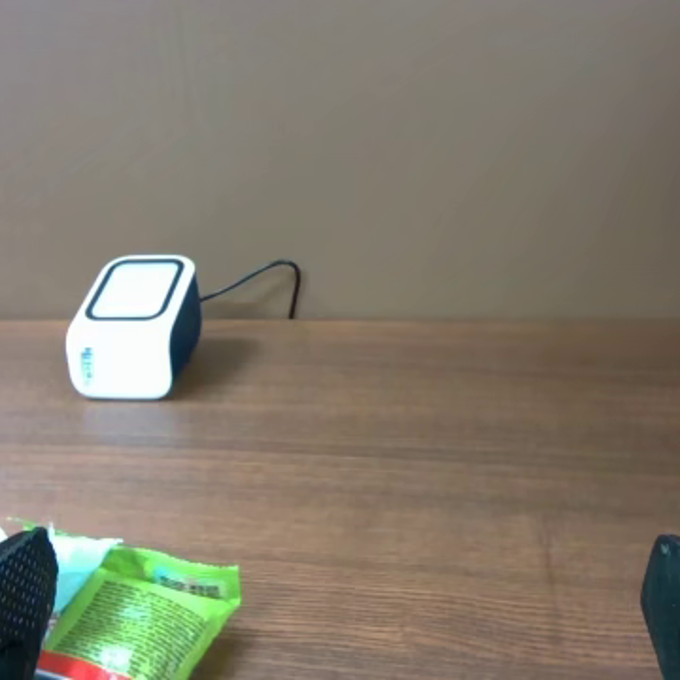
Align with the green plastic packet at pixel 152,607: left or right?
Pretty sure it's left.

How much reach is still needed along the approach axis to get level with the green plastic packet at pixel 152,607?
Something like 12 centimeters.

In the wrist camera image, does the gripper need to move up or down to point straight at the green plastic packet at pixel 152,607?
Go down to aim at the green plastic packet at pixel 152,607.

